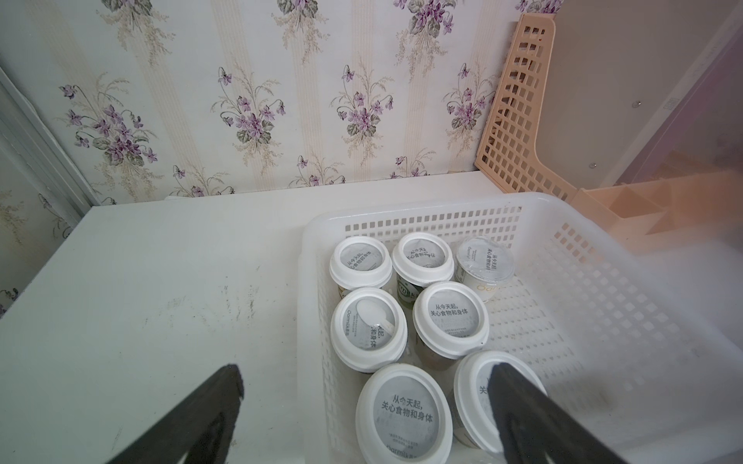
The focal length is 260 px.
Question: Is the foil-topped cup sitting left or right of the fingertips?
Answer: Right

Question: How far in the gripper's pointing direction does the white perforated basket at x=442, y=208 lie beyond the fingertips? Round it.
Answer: 25 cm

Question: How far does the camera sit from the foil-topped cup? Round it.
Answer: 32 cm

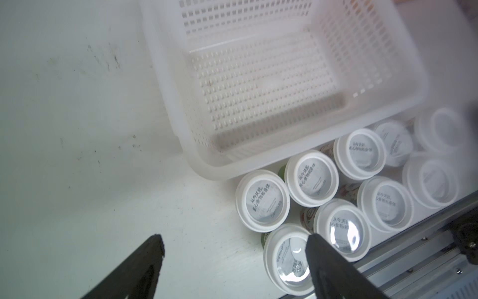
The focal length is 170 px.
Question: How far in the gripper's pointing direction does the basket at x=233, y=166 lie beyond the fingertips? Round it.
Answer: 10 cm

